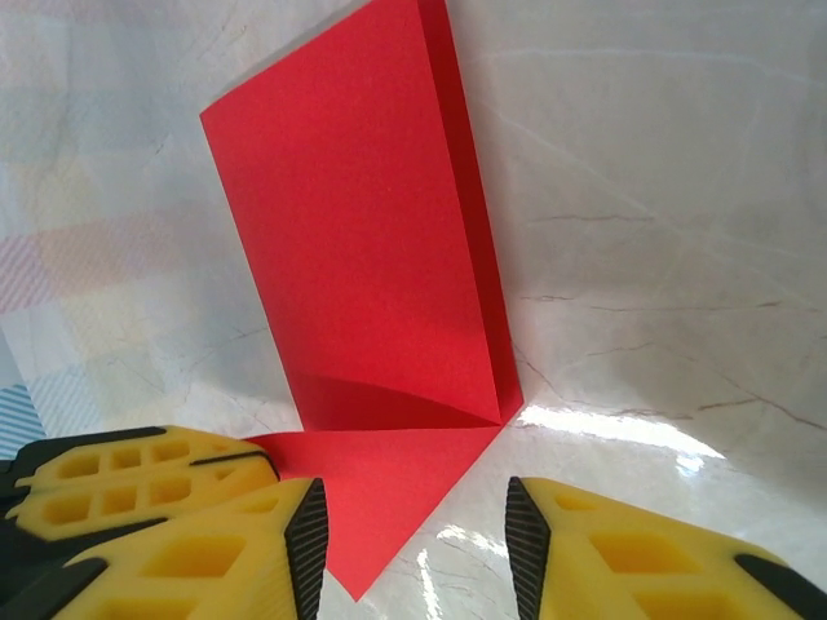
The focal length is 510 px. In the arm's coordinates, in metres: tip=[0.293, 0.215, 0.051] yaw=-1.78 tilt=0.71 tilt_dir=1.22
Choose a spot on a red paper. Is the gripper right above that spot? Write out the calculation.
Red paper: at (343, 149)
Spot straight below the gripper: (519, 414)
Error right in the image ~ -0.049 m
Error up in the image ~ 0.059 m
Image right, in the arm's axes = (cos(yaw), sin(yaw)) = (cos(-1.78), sin(-1.78)) = (-0.208, -0.978)
Image up, in the arm's axes = (-sin(yaw), cos(yaw)) = (0.978, -0.208)
Move = error right * image right + error up * image up = -0.049 * (-0.208, -0.978) + 0.059 * (0.978, -0.208) = (0.068, 0.036) m
Target = tip + move = (0.293, 0.215) + (0.068, 0.036) = (0.361, 0.251) m
Distance to move = sqrt(0.068**2 + 0.036**2) = 0.077 m
Lined up (within 0.02 m)? 0.077 >= 0.02, so no
